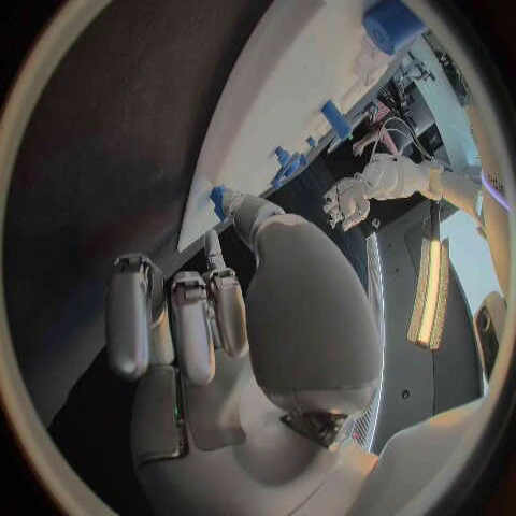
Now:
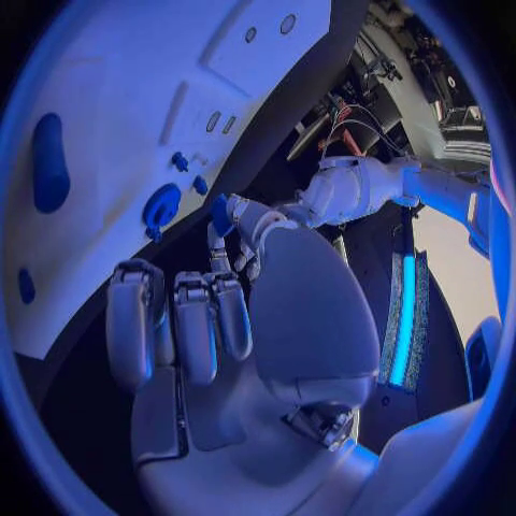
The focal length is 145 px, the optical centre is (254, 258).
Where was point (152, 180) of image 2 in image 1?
[298, 145]
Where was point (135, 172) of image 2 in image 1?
[302, 138]
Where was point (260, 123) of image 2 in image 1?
hidden
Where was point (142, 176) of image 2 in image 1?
[300, 142]
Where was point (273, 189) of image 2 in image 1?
[313, 179]
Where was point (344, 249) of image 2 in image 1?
[376, 246]
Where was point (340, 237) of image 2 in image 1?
[373, 233]
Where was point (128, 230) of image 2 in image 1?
[273, 172]
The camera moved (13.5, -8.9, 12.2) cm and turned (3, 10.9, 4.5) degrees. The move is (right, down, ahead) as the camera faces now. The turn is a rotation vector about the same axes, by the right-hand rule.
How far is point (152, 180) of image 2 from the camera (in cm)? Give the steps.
In image 1: (298, 145)
Lens distortion: too large to triangulate
Estimated depth ≈ 12.7 cm
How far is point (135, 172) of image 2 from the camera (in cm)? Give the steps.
In image 1: (302, 138)
Lens distortion: too large to triangulate
Estimated depth ≈ 9.8 cm
